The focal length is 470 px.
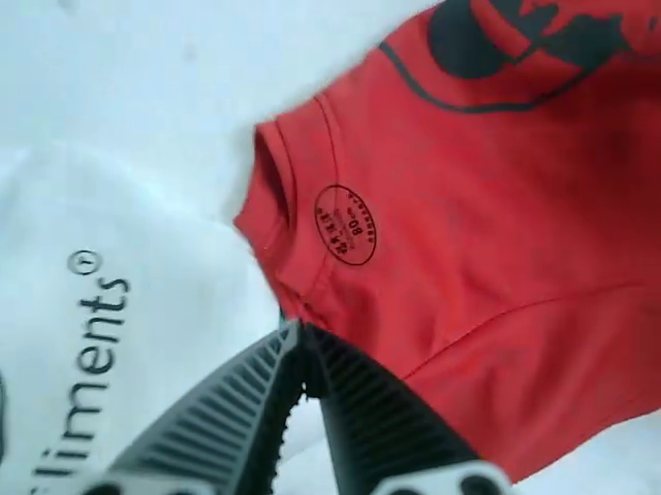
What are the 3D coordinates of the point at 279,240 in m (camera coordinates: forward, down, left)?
(0.220, -0.003, 0.025)

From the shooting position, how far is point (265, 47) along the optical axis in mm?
219

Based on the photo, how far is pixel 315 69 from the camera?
0.22 meters

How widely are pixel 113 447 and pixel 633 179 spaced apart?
0.769 ft

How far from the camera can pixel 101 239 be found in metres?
0.21

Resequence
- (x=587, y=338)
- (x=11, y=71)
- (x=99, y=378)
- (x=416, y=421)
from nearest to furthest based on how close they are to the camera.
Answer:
(x=416, y=421), (x=99, y=378), (x=587, y=338), (x=11, y=71)

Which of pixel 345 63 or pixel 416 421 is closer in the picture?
pixel 416 421

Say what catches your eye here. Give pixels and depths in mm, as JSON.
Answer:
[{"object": "white shirt", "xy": [114, 268], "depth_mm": 203}]

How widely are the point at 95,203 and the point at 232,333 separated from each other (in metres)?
0.09

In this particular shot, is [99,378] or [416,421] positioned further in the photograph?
[99,378]

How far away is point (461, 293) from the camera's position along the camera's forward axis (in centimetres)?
21.3

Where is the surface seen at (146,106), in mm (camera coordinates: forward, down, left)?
(231, -70, 92)

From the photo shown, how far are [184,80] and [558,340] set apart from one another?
0.21 metres

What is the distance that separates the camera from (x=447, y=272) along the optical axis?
213 mm

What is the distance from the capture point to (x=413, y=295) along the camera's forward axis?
0.21 metres

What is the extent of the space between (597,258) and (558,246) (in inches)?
0.66

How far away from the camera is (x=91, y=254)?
202mm

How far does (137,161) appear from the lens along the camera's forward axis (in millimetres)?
234
